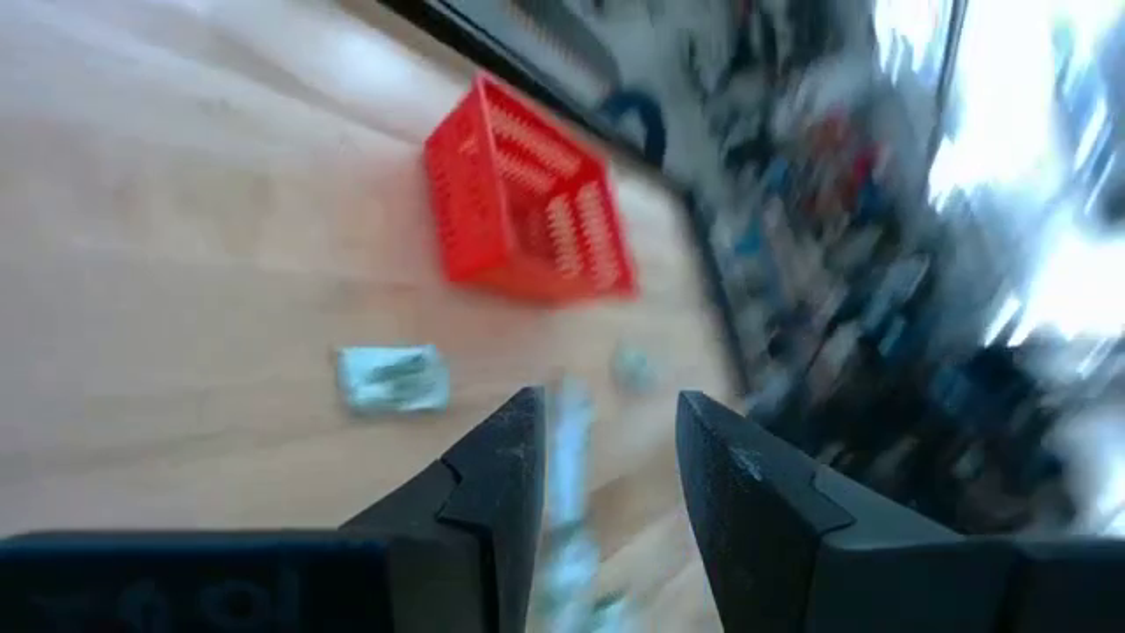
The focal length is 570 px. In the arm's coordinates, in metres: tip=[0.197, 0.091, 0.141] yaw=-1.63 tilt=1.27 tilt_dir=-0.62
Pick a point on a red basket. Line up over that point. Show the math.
Red basket: pixel (524, 210)
Spot straight below the gripper: (176, 522)
Error right in the image ≈ 0.145 m
Error up in the image ≈ 0.252 m
Image right, in the arm's axes = (cos(yaw), sin(yaw)) = (cos(-1.63), sin(-1.63)) = (-0.059, -0.998)
Image up, in the arm's axes = (-sin(yaw), cos(yaw)) = (0.998, -0.059)
Move = error right × image right + error up × image up = 0.145 × (-0.059, -0.998) + 0.252 × (0.998, -0.059) = (0.243, -0.160) m
New position = tip + move = (0.197, 0.091) + (0.243, -0.160) = (0.440, -0.069) m
Length of the move = √(0.243² + (-0.160)²) = 0.291 m
Already lined up (within 0.02 m)? 0.291 ≥ 0.02, so no
